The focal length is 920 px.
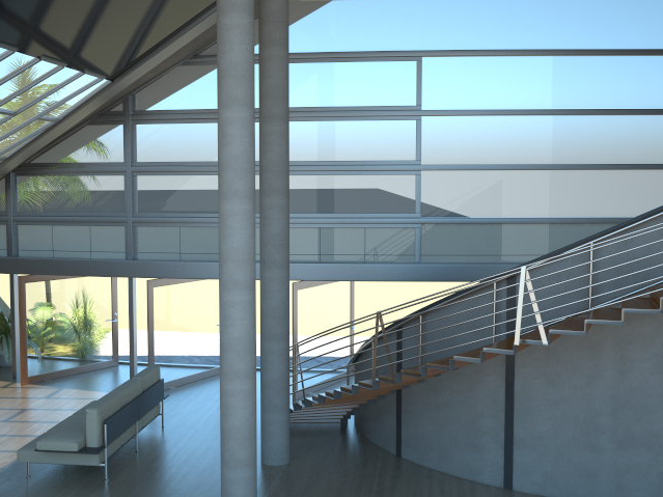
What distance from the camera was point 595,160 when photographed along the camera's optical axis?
15.5 metres

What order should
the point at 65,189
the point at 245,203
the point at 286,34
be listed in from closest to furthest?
the point at 245,203
the point at 286,34
the point at 65,189

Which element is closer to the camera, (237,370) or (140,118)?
(237,370)

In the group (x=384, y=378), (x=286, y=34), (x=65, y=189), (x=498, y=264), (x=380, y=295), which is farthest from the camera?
(x=380, y=295)

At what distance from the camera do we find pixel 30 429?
13.4 meters

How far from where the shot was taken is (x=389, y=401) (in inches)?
487

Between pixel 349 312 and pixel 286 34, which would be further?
pixel 349 312

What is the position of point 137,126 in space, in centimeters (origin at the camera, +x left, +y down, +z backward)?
(338, -213, -1586)

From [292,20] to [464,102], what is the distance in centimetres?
316

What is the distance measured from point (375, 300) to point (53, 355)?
13.2m

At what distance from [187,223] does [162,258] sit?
78cm

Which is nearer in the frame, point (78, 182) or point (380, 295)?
point (78, 182)

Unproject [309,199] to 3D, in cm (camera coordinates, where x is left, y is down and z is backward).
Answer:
(37, -82, -1553)

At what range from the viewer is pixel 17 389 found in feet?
52.1

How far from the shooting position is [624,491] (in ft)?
34.2

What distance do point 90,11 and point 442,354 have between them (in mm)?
6009

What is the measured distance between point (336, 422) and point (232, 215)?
5.64m

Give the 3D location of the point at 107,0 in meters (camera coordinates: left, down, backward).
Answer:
(2.70, -2.99, -10.98)

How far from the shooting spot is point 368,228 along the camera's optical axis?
50.8ft

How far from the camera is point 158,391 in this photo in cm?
1321

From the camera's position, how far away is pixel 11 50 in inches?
425

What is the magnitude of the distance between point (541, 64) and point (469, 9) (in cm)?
148

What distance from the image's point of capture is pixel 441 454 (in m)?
11.6
